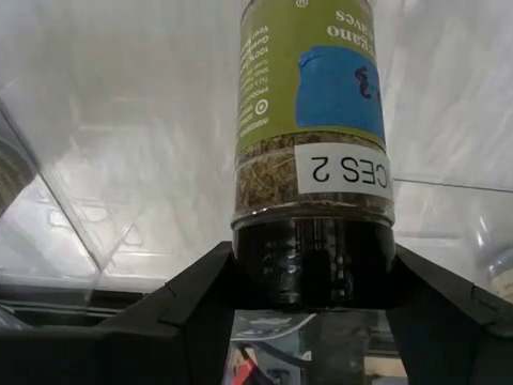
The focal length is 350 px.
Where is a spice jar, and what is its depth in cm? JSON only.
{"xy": [313, 206], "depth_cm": 7.7}
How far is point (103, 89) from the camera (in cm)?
18.4
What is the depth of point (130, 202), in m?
0.248
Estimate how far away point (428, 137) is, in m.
0.186
